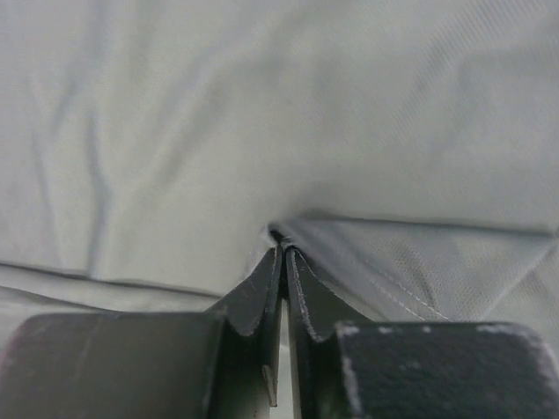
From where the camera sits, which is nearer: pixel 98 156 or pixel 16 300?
pixel 98 156

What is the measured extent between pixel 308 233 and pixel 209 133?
6.8 centimetres

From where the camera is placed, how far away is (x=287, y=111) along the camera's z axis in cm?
15.4

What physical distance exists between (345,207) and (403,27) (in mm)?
77

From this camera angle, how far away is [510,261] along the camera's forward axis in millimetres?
147

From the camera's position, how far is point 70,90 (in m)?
0.180

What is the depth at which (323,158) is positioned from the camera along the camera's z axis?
15.6 cm

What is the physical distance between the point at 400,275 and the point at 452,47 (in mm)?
98

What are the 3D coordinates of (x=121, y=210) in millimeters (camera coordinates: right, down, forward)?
(-88, 1, 193)

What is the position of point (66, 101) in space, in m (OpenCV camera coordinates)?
(-0.112, -0.056, 0.182)

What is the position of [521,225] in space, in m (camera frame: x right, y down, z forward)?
(0.102, 0.007, 0.142)

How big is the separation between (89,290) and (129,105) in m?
0.118

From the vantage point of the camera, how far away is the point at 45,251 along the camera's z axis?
217mm

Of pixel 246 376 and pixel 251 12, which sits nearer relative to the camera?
pixel 246 376

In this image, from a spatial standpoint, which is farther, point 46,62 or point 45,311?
point 45,311

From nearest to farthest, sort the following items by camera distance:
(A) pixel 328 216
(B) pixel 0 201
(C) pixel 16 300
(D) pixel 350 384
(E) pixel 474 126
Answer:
1. (D) pixel 350 384
2. (E) pixel 474 126
3. (A) pixel 328 216
4. (B) pixel 0 201
5. (C) pixel 16 300

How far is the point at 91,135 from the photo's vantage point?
18.4 cm

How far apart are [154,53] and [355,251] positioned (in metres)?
0.132

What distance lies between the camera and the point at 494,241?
5.78 inches

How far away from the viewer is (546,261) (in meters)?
0.144

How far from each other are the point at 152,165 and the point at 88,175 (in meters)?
0.042

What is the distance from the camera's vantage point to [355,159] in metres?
0.153

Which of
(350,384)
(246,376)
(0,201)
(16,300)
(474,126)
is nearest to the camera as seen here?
(350,384)
